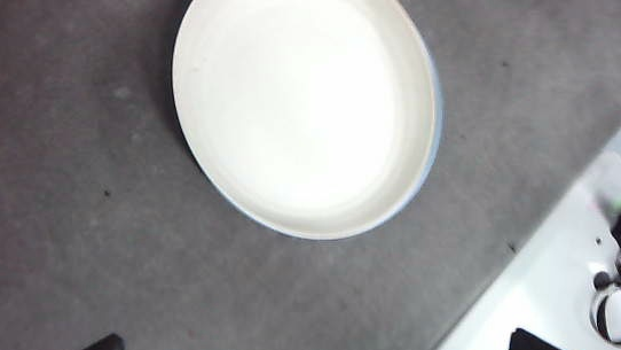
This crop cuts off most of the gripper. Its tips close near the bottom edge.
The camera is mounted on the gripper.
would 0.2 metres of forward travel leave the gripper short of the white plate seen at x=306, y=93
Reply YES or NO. YES.
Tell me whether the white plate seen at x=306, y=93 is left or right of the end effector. Left.
